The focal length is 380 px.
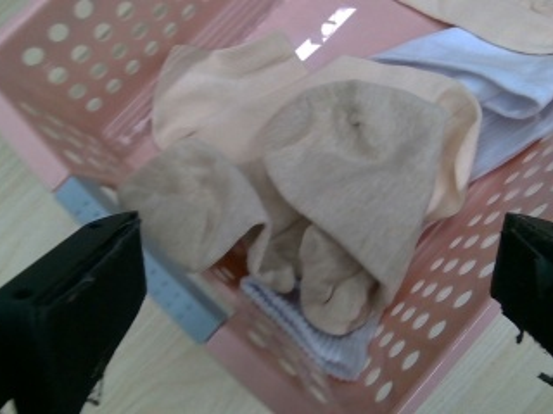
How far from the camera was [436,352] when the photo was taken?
127 millimetres

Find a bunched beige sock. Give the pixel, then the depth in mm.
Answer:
(334, 163), 178 mm

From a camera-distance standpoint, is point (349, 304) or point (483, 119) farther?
point (483, 119)

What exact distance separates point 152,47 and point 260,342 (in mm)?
174

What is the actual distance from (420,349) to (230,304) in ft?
0.244

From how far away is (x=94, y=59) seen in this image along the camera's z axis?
0.619ft

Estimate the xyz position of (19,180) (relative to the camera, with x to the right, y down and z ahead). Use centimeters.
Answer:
(-15.6, -1.6, 23.0)

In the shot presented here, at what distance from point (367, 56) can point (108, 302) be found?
0.207 meters

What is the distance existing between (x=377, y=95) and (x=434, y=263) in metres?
0.089

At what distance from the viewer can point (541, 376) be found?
198 mm

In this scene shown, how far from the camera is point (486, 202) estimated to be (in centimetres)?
19.3

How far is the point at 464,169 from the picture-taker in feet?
0.606

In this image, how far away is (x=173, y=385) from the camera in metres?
0.209

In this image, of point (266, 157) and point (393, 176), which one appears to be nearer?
point (393, 176)

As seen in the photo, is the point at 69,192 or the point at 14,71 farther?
the point at 14,71

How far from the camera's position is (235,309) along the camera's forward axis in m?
0.151

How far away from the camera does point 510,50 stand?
213mm

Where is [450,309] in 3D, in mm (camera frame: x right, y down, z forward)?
(66, 39, 141)
